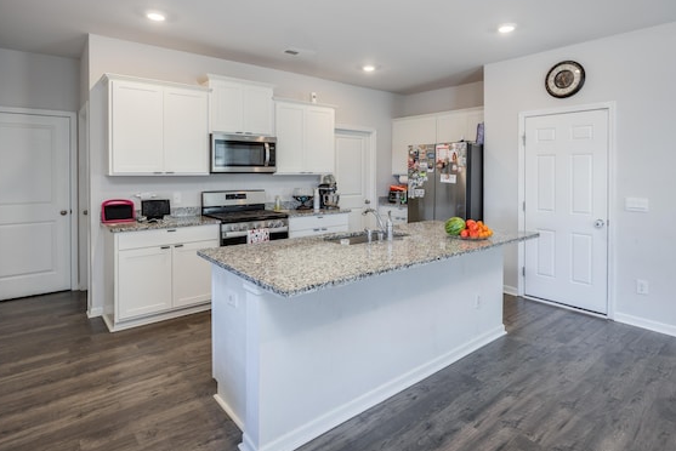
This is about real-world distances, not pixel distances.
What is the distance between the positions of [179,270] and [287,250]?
72.2 inches

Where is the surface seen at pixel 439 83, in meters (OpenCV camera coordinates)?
(1.39, -1.94, 5.57)

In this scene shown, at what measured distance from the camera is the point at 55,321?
3950 mm

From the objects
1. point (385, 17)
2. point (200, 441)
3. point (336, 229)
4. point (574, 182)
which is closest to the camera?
point (200, 441)

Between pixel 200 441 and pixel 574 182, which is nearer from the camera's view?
pixel 200 441

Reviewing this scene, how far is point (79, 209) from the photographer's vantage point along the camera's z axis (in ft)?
16.1

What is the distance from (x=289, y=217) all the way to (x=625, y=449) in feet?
11.1

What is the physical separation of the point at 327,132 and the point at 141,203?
2.28m

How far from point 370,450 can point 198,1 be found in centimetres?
319

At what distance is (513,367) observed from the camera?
2.94 m

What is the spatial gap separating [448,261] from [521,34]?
226 centimetres

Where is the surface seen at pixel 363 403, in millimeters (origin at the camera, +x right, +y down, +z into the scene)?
(151, 1036, 2454)

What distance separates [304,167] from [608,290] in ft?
11.4

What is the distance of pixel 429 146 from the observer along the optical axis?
5010 mm

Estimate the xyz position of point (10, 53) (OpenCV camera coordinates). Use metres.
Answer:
(-3.36, -1.77, 4.35)

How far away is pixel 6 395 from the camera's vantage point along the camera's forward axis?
8.72 feet

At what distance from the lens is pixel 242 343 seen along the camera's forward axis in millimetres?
2201

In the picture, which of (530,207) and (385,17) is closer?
(385,17)

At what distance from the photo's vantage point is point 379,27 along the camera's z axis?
3.57 m

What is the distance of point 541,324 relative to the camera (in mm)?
3750

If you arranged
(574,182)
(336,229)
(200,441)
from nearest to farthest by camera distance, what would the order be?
(200,441) < (574,182) < (336,229)

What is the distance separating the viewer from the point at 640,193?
3597 millimetres

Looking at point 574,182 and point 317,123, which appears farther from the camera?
point 317,123
